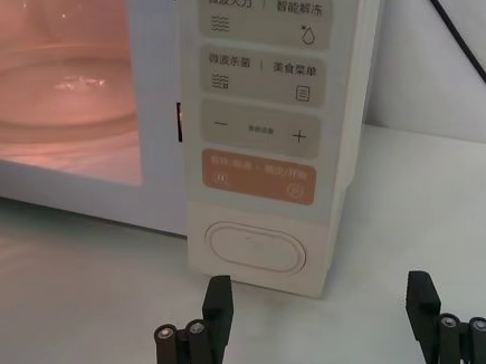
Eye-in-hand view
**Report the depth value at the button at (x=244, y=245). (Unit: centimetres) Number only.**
23.7

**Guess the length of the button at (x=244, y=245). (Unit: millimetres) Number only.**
55

